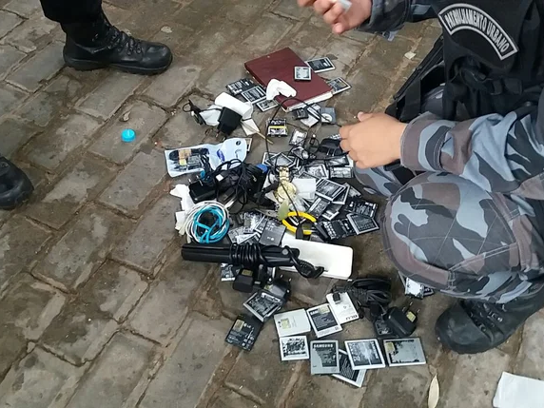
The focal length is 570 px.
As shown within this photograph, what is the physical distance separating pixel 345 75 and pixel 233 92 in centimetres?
47

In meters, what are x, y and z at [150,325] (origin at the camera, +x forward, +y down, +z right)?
(1.62, 0.34, -0.34)

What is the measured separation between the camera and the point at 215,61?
237 cm

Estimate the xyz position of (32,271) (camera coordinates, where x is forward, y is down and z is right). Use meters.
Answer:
(1.72, 0.20, -0.72)

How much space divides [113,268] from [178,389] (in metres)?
0.44

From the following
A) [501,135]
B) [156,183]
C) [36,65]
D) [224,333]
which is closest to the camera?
[501,135]

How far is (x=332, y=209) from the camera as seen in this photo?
6.08ft

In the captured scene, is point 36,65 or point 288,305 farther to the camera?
point 36,65

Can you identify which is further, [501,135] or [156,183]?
[156,183]

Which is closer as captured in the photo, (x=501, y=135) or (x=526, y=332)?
(x=501, y=135)

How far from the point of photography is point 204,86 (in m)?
2.27

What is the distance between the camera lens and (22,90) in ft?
7.29

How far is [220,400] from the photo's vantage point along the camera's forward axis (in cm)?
148

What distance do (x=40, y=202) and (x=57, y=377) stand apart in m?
0.63

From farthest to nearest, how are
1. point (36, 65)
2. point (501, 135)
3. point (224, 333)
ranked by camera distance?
point (36, 65)
point (224, 333)
point (501, 135)

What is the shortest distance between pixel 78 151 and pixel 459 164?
54.1 inches

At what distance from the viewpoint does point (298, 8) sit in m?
2.62

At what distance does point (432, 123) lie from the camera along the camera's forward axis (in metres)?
1.26

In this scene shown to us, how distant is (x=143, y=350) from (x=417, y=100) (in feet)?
3.31

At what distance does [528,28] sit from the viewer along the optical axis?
112cm

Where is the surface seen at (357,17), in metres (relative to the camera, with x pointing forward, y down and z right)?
(1.42, -0.46, 0.21)

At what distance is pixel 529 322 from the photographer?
164 cm

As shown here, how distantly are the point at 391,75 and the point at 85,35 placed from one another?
47.7 inches
